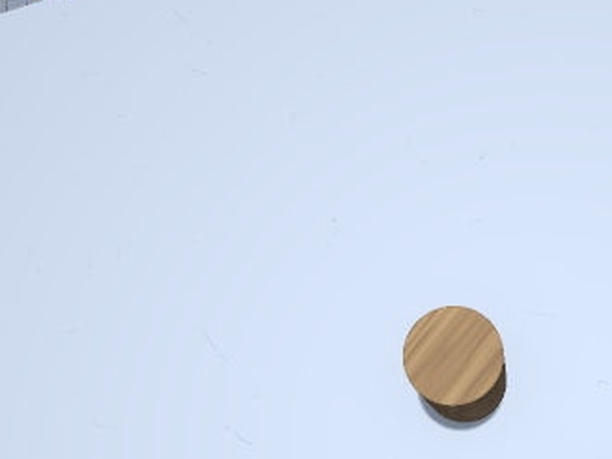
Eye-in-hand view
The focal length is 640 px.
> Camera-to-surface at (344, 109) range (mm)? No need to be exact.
~355 mm
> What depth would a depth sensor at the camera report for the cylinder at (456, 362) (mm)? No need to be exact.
~229 mm
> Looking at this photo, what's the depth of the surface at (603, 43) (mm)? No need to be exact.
~322 mm
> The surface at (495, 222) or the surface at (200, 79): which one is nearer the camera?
the surface at (495, 222)
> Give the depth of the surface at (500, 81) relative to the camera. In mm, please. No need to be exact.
~332 mm
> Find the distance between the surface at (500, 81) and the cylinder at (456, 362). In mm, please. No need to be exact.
~171 mm
